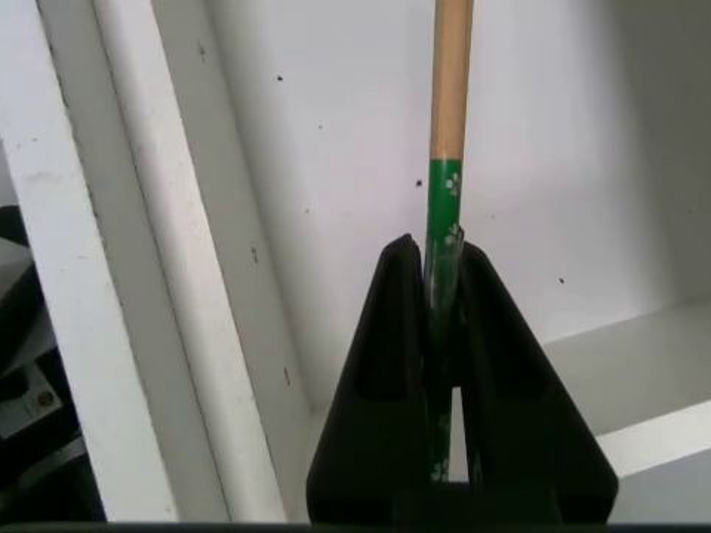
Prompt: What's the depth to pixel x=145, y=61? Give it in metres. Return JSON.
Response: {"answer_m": 0.165}

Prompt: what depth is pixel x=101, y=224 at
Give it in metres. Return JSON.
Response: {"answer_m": 0.132}

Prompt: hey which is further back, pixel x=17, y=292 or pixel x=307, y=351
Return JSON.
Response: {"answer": "pixel x=17, y=292"}

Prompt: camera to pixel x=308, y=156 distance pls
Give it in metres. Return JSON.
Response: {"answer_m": 0.298}

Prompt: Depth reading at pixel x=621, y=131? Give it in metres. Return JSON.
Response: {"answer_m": 0.297}

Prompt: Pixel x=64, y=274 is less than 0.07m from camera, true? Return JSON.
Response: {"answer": false}

